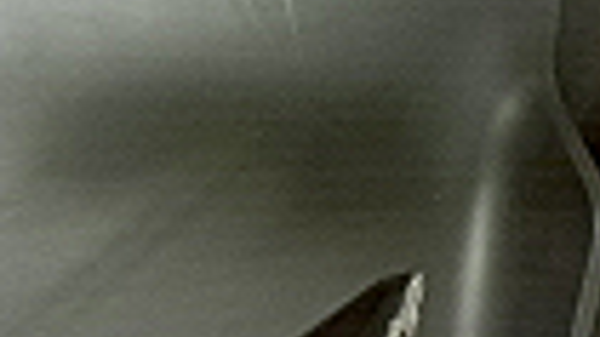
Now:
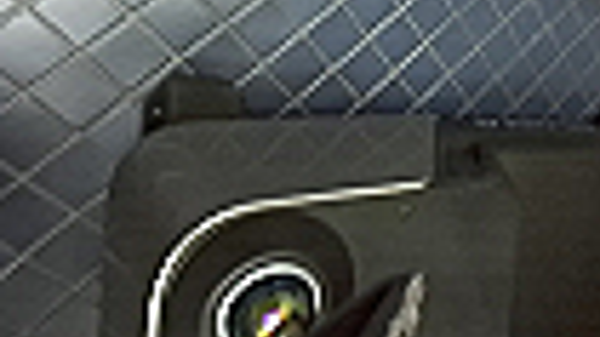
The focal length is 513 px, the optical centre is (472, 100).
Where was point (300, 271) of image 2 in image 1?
out of view
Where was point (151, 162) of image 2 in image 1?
out of view
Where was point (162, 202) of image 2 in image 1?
out of view
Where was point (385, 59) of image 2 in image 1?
out of view
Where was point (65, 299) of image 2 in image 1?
out of view
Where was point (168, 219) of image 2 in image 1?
out of view
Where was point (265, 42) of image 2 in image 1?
out of view
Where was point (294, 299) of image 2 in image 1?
out of view
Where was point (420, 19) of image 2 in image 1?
out of view
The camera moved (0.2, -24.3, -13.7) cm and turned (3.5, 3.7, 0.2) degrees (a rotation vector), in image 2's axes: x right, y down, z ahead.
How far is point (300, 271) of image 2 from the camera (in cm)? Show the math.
Match in image 1: out of view, so can't triangulate
Depth by eye ≈ 27.0 cm
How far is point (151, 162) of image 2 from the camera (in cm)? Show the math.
Match in image 1: out of view, so can't triangulate
Depth by eye ≈ 31.2 cm
